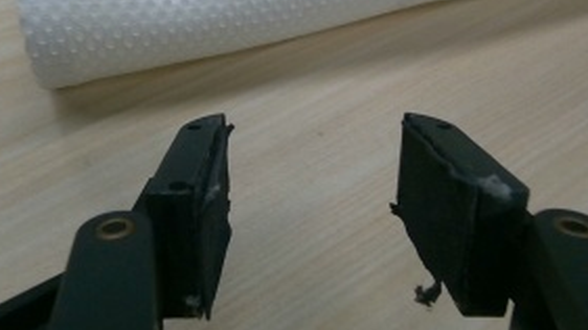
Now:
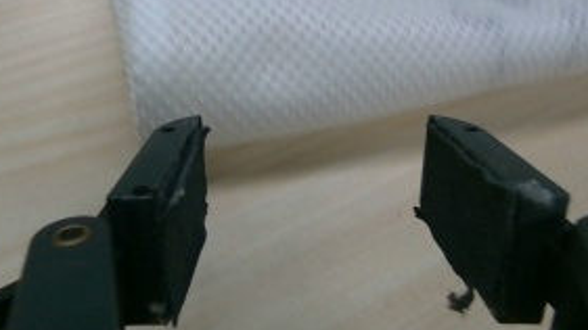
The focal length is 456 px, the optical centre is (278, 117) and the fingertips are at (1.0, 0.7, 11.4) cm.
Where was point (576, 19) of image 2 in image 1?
out of view
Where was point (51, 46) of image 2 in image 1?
out of view
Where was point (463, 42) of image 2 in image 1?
out of view
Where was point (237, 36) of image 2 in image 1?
out of view
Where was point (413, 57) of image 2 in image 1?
out of view
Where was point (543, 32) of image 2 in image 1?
out of view
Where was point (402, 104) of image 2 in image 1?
[318, 22]
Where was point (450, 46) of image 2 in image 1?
out of view
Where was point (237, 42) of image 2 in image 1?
out of view
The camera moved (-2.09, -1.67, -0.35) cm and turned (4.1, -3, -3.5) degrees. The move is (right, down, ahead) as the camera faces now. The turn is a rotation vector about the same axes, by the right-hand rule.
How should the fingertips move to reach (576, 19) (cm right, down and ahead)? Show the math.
Match in image 1: out of view, so can't triangulate
Estimated depth ≈ 18.6 cm
Right of the camera = (x - centre x) · depth / focal length = (576 - 278) · 18.6 / 456 = 12.2 cm
Down from the camera = (y - centre y) · depth / focal length = (19 - 117) · 18.6 / 456 = -4.0 cm
From the fingertips = (right, down, depth) - fingertips = (12.2, -4.0, 18.6) - (1.0, 0.7, 11.4) = (11.2, -4.7, 7.2) cm
If I closed now, would that point be between the fingertips? no
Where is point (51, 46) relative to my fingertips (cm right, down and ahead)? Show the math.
Match in image 1: out of view, so can't triangulate
Estimated depth ≈ 18.0 cm
Right of the camera = (x - centre x) · depth / focal length = (51 - 278) · 18.0 / 456 = -9.0 cm
Down from the camera = (y - centre y) · depth / focal length = (46 - 117) · 18.0 / 456 = -2.8 cm
From the fingertips = (right, down, depth) - fingertips = (-9.0, -2.8, 18.0) - (1.0, 0.7, 11.4) = (-10.0, -3.5, 6.6) cm
If I closed now, would that point be between the fingertips? no
